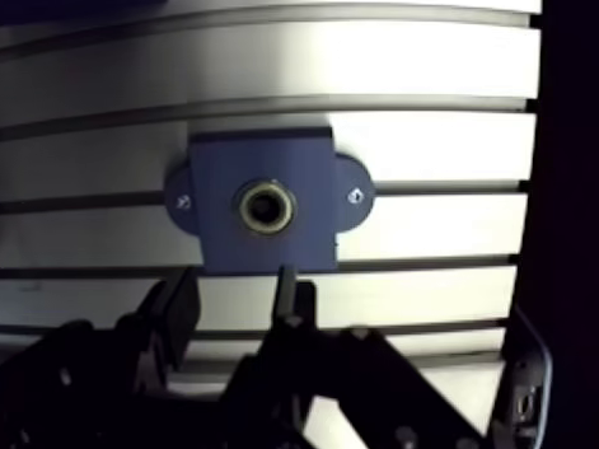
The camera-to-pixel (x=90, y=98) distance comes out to 26 cm.
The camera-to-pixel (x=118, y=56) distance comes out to 25 cm.
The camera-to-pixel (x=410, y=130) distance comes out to 26 cm.
